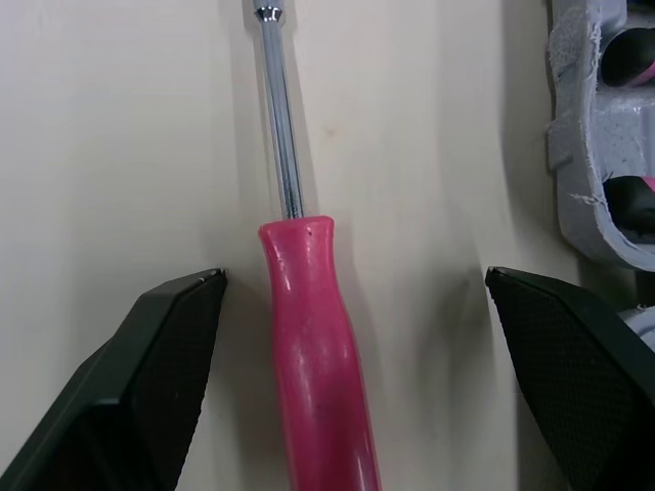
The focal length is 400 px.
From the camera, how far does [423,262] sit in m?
0.109

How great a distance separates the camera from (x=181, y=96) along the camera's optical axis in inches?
4.22

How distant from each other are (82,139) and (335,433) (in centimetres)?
9.6

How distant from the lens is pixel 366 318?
10.6 centimetres

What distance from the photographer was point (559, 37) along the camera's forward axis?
0.102 meters

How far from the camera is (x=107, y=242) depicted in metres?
0.103

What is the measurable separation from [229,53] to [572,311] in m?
0.101

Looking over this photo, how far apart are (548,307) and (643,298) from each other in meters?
0.052

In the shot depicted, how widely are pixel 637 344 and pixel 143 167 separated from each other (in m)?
0.111

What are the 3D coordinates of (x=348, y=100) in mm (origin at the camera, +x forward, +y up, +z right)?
(112, 41, 6)

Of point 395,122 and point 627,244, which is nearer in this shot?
point 627,244

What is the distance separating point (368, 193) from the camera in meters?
0.110

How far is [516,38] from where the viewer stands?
4.46 inches

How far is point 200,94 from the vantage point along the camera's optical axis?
0.353 ft

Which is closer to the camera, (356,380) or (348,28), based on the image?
(356,380)

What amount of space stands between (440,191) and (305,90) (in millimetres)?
47

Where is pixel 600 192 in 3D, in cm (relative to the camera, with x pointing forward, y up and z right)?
(9.3, 1.2, 6.4)

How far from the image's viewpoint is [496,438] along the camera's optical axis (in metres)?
0.103

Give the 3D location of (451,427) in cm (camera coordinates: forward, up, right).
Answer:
(10.4, -4.7, 3.3)

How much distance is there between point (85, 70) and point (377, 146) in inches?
3.16
